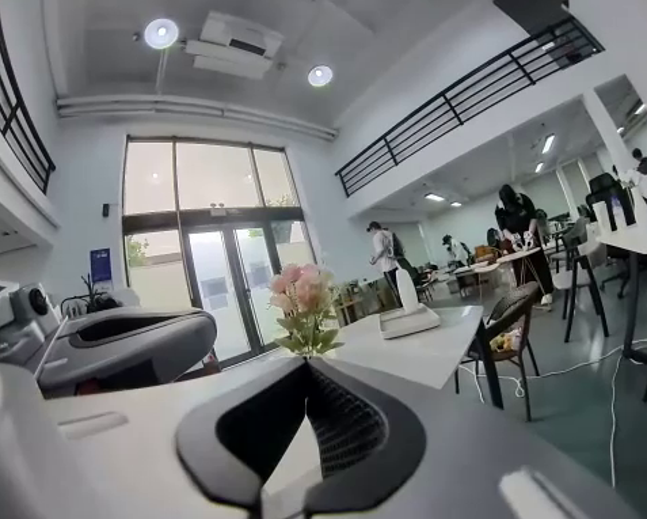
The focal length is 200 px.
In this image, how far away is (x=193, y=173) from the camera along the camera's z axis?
319.2cm

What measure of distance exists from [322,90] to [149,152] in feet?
13.356

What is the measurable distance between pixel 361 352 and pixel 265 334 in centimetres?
316.0

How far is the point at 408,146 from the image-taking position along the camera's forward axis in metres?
3.608

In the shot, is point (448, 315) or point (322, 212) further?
point (322, 212)

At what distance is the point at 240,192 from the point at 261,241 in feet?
3.465

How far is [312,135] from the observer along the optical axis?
4719 millimetres

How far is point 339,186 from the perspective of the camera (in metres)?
4.949

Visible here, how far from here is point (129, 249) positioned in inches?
93.27

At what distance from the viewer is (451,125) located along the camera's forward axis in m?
3.005

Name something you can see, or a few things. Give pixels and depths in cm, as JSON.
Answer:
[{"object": "flowers", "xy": [301, 291], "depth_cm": 34.2}, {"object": "white box", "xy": [408, 319], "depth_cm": 79.9}]

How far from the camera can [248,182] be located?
386.3 centimetres

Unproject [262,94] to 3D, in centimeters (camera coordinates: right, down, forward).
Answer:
(-134.6, -379.6, 384.0)

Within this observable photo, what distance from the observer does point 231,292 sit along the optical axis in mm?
3227

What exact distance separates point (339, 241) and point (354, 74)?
155.74 inches

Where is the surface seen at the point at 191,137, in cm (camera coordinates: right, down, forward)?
(-259.6, -245.3, 328.9)

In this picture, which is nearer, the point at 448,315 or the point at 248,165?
the point at 448,315

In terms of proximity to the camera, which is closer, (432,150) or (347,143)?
(432,150)
